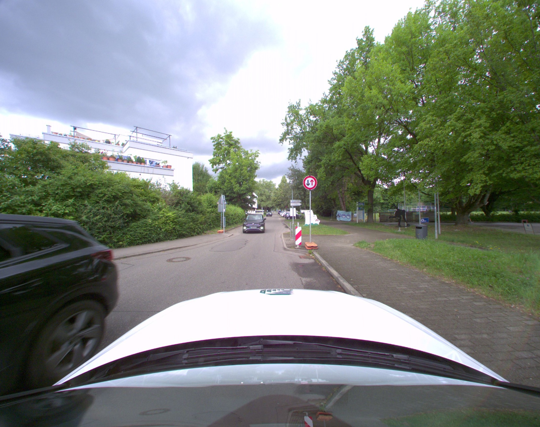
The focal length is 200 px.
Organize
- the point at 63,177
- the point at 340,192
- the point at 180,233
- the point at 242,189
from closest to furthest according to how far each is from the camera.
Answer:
1. the point at 63,177
2. the point at 180,233
3. the point at 242,189
4. the point at 340,192

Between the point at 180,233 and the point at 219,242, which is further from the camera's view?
the point at 180,233

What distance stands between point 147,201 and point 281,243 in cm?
770

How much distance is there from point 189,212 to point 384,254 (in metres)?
11.6

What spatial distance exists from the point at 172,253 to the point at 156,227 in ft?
11.4

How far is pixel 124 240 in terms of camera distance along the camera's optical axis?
2.82m

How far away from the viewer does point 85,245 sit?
219cm

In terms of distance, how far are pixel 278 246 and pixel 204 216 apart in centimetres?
795

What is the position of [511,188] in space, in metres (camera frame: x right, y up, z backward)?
(11.66, 1.14, -9.92)

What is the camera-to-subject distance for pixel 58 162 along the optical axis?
7960mm

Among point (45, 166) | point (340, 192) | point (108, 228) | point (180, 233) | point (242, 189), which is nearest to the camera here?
point (108, 228)

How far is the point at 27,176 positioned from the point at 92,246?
860cm

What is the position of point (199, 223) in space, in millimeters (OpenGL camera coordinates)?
(-5241, -798, -14324)

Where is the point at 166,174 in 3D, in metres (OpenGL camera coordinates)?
(-9.60, 3.32, -18.15)

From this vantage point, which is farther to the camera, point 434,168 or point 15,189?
point 434,168

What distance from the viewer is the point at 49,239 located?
2.33 metres

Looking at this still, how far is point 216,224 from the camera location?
689 inches

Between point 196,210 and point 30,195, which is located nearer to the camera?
point 30,195

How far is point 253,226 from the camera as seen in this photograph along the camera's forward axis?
16.2 meters

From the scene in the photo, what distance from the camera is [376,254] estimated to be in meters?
6.54

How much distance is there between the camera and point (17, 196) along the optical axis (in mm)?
6522

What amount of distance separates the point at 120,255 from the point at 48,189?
27.1 feet

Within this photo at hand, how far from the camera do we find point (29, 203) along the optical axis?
23.1 ft
